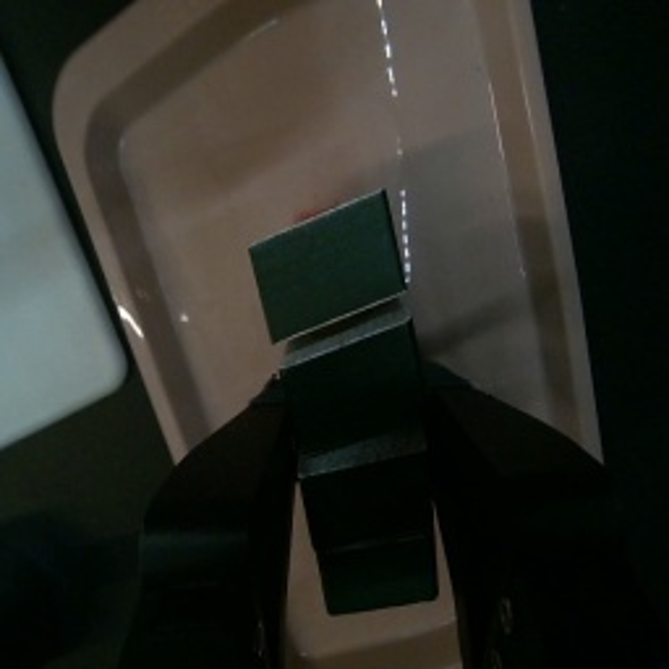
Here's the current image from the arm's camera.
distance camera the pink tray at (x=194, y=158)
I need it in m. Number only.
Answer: 0.162
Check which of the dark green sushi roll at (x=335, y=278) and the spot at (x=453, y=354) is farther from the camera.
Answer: spot at (x=453, y=354)
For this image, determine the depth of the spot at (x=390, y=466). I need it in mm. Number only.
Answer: 98
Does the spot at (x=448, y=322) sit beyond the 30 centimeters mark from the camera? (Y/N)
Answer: N.
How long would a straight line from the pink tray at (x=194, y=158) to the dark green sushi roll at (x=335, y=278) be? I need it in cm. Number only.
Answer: 9.5
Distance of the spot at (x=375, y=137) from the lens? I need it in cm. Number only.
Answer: 15.7
